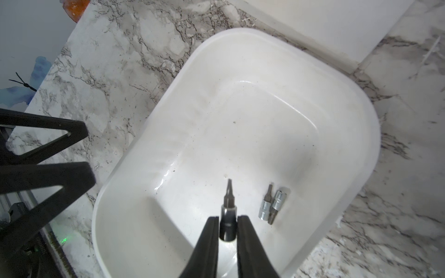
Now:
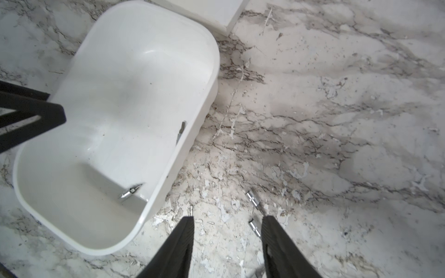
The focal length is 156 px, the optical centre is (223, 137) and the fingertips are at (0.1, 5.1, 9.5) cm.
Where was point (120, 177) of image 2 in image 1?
[186, 227]
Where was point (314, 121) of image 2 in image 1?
out of view
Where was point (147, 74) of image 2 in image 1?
[230, 109]
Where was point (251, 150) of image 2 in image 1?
[368, 255]
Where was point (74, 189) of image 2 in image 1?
[141, 230]
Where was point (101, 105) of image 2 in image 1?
[176, 138]
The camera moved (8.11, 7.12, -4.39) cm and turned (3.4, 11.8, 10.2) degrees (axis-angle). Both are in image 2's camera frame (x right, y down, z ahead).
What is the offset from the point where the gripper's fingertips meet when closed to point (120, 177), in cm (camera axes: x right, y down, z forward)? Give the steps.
Same point in image 1: (186, 227)
Lens distortion: small
With the camera's turn undone = (186, 227) rotated by (-3.4, -11.8, -10.2) degrees = (168, 255)
Disparity in y = 255 - 177 = 78 px
Pixels from centre = 255 - 137 = 118 px
Depth = (focal length × move down - pixels from centre × move ahead) / disparity = (156 × 7.12 - 118 × (-4.39)) / 78 = (1110.72 - (-518.02)) / 78 = 1628.74 / 78 = 20.9 cm
Right of the camera ≈ -13.8 cm
Down from the camera ≈ 4.9 cm
Offset = (right, down, depth) - fingertips = (-13.8, 4.9, 20.9) - (0.1, 5.1, 9.5) = (-13.9, -0.2, 11.4) cm
Between the fingers? no
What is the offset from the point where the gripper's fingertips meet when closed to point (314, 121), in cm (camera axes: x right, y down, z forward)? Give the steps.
Same point in image 1: out of view, so can't triangulate
Depth ≈ 20.6 cm
Right of the camera = (x - centre x) × depth / focal length = (314 - 223) × 20.6 / 156 = 12.0 cm
Down from the camera = (y - centre y) × depth / focal length = (121 - 137) × 20.6 / 156 = -2.1 cm
Offset = (right, down, depth) - fingertips = (12.0, -2.1, 20.6) - (0.1, 5.1, 9.5) = (11.9, -7.2, 11.1) cm
Between the fingers? no
